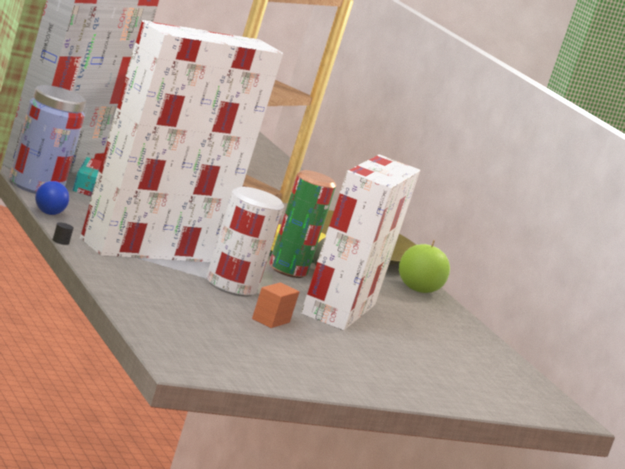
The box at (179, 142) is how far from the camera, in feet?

7 ft

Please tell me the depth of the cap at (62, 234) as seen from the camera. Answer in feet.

7 ft

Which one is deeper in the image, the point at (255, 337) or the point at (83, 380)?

the point at (83, 380)

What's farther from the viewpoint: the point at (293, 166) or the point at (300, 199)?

the point at (293, 166)

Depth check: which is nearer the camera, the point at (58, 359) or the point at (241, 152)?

the point at (241, 152)

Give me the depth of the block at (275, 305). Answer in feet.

7 ft

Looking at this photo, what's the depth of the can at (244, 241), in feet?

7 ft

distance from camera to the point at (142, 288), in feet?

7 ft

